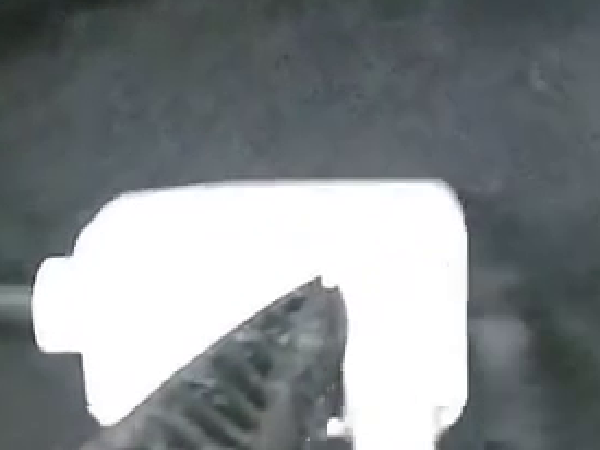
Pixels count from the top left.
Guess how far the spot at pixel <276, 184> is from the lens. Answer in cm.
14.2 cm.
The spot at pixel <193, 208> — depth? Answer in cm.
About 13.3 cm from the camera.
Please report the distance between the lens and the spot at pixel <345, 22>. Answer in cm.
That's 13.6 cm.
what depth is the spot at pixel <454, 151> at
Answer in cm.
Approximately 13.8 cm.
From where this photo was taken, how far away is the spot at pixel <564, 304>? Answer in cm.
Roughly 14.1 cm.
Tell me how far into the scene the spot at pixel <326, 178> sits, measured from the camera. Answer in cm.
Close to 14.1 cm.
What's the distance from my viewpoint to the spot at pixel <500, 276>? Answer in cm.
The camera is 14.1 cm from the spot at pixel <500, 276>.
